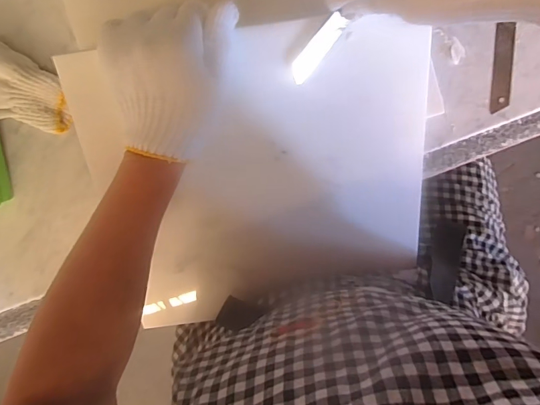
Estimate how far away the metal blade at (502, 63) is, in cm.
36.4
